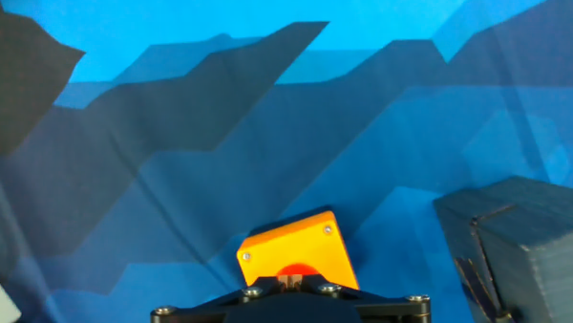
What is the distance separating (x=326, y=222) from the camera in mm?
324

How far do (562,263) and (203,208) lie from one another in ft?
0.916

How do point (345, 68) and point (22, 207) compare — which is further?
point (22, 207)

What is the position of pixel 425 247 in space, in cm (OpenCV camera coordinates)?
(12.4, 7.6, 38.2)

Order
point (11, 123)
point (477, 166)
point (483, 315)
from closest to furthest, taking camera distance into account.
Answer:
point (483, 315)
point (477, 166)
point (11, 123)

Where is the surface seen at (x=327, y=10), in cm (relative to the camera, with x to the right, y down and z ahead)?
(3.4, -12.7, 36.8)

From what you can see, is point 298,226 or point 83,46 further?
point 83,46

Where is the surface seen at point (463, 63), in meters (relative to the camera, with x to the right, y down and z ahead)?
(0.149, -0.082, 0.363)

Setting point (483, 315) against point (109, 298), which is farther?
point (109, 298)

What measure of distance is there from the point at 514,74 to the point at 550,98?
0.122 feet

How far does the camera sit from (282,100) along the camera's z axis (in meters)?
0.379

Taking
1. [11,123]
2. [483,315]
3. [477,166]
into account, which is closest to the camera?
[483,315]

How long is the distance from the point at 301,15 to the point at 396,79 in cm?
9.8

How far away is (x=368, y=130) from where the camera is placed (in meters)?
0.376

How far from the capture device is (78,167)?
1.311 ft

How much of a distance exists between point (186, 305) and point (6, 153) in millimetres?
218

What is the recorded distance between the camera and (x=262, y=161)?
0.386m

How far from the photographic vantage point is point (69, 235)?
407mm

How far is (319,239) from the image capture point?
32.2 cm

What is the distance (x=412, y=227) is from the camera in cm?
38.2

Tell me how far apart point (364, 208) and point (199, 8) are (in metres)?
0.226

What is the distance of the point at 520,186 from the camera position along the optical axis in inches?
13.23

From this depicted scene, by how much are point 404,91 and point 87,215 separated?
30.8cm
